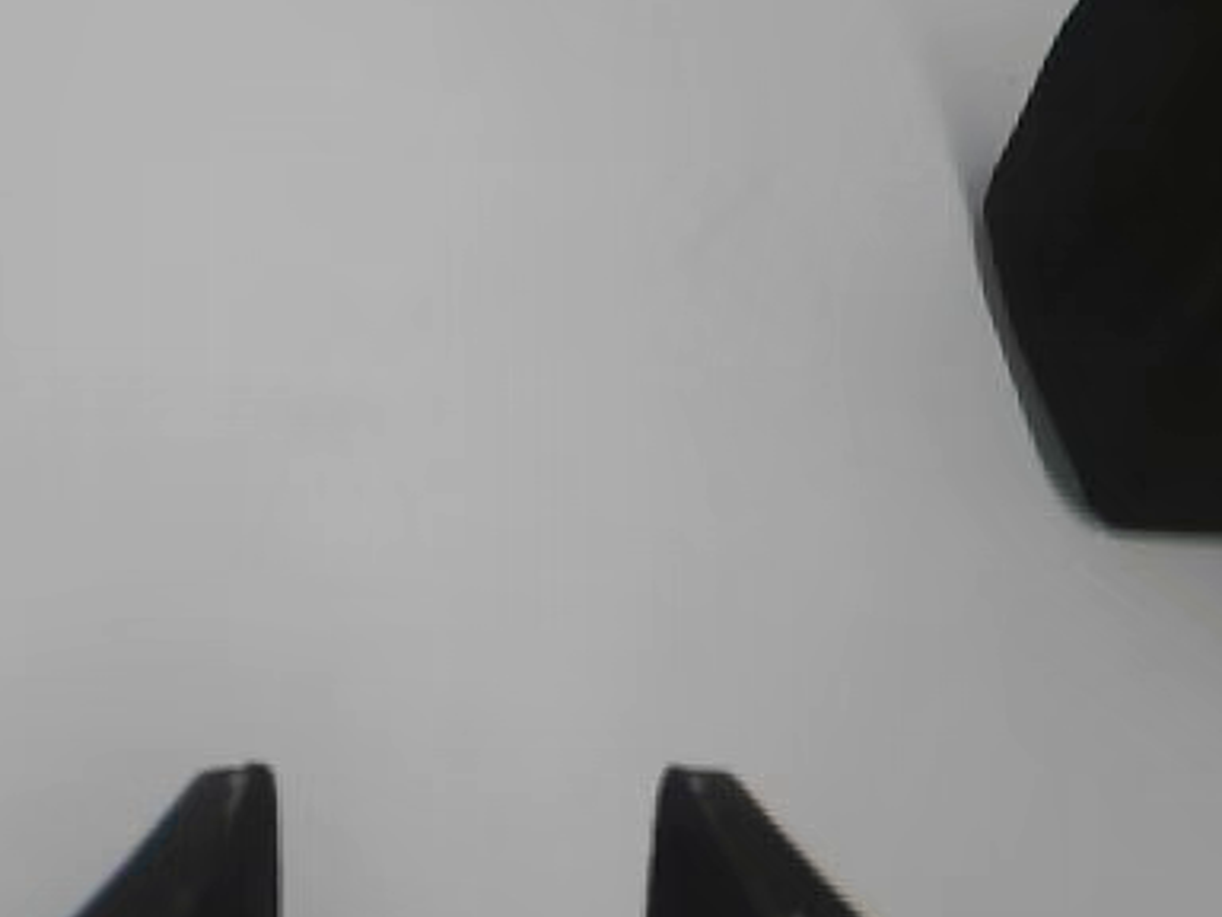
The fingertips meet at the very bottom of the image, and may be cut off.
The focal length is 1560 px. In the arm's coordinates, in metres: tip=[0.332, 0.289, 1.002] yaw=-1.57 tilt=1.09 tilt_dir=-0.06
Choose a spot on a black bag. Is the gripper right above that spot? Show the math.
Black bag: pixel (1220, 186)
Spot straight below the gripper: below the picture
Offset right in the picture ≈ 0.189 m
Offset up in the picture ≈ 0.240 m
Picture right, in the arm's axes = (cos(yaw), sin(yaw)) = (cos(-1.57), sin(-1.57)) = (0.001, -1.000)
Picture up, in the arm's axes = (-sin(yaw), cos(yaw)) = (1.000, 0.001)
Move = offset right · picture right + offset up · picture up = 0.189 · (0.001, -1.000) + 0.240 · (1.000, 0.001) = (0.240, -0.189) m
Goal = tip + move = (0.332, 0.289) + (0.240, -0.189) = (0.572, 0.100) m
Length of the move = √(0.240² + (-0.189)²) = 0.305 m
Lined up (within 0.02 m)? 0.305 ≥ 0.02, so no
